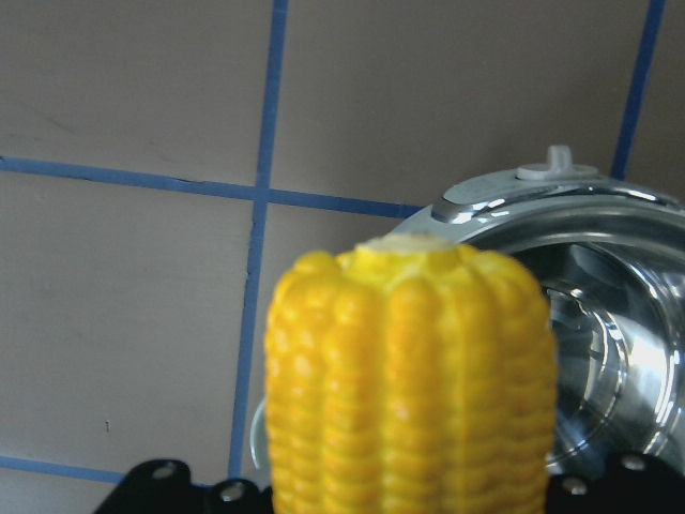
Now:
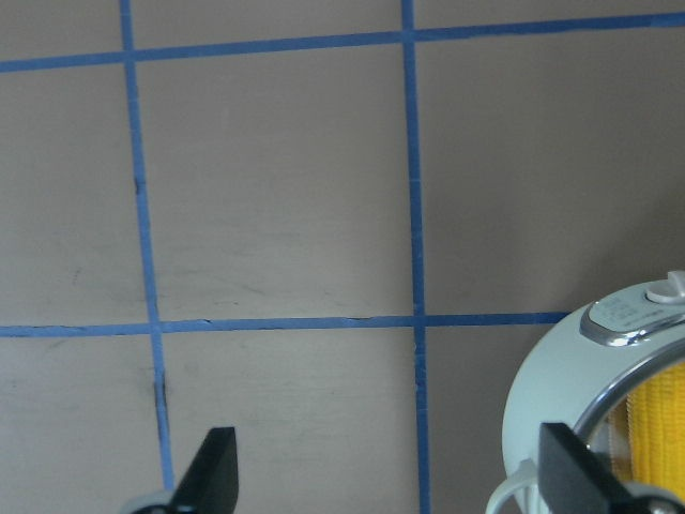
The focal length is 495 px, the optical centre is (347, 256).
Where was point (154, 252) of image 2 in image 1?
out of view
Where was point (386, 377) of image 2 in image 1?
[215, 259]
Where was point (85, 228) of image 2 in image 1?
out of view
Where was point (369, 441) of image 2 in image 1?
[186, 333]
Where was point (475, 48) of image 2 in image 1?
out of view
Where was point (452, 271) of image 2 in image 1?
[309, 138]
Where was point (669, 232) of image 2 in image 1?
[573, 130]
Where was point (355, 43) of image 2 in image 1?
out of view
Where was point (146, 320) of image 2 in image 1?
out of view
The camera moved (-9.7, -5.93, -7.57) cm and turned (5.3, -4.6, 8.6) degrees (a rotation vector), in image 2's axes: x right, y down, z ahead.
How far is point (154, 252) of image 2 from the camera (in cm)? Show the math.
Same point in image 1: out of view, so can't triangulate
Estimated depth ≈ 43.7 cm
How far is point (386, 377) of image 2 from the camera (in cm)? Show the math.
Same point in image 1: (215, 259)
Lens distortion: small
Without the rotation = (215, 259) rotated by (-5.3, 4.6, -8.6) degrees = (261, 321)
Parallax in x = 261 - 386 = -125 px
Pixels from centre = 261 - 347 = -86 px
Depth = (focal length * move right - pixels from centre * move ahead) / parallax = (495 * (-9.7) - (-86) * (-7.57)) / (-125) = (-4801.5 - 651.02) / (-125) = -5452.52 / (-125) = 43.6 cm
